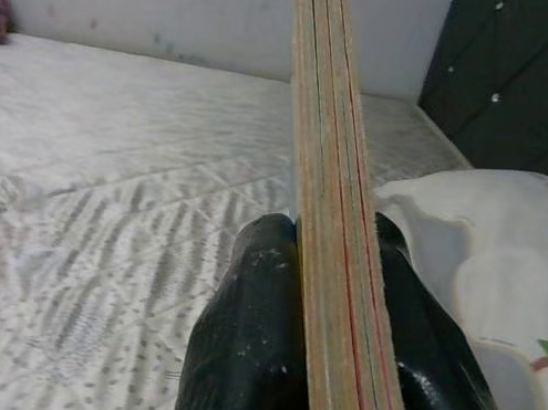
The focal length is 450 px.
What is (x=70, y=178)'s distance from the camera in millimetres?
720

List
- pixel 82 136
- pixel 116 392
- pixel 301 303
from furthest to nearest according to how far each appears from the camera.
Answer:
pixel 82 136 → pixel 116 392 → pixel 301 303

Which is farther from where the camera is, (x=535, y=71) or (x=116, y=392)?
(x=535, y=71)

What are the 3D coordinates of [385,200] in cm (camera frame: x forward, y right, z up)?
(73.7, 18.4, 0.7)

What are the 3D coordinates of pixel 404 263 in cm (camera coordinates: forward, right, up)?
(7.6, 2.2, -1.0)

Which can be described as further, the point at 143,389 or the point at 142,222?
the point at 142,222

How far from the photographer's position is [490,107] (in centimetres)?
102.2

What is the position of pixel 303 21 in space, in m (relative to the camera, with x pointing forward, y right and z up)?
(0.095, 0.006, 0.039)

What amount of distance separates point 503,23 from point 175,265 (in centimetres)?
93.0

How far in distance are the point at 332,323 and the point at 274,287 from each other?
0.035 feet

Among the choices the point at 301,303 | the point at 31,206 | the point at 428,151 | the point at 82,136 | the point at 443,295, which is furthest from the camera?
the point at 428,151

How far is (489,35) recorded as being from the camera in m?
1.065

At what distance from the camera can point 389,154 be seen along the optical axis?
3.393 ft

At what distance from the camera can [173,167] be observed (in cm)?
80.7

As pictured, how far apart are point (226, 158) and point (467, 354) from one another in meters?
0.824

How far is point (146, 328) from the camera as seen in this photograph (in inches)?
19.24

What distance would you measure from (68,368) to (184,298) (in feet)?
0.479

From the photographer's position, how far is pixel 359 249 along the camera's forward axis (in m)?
0.067

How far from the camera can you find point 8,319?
0.470 metres

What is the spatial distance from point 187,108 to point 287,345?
104.6cm

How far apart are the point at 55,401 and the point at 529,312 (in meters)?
0.450

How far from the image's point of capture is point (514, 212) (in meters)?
0.547

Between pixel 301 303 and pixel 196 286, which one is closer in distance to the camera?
pixel 301 303
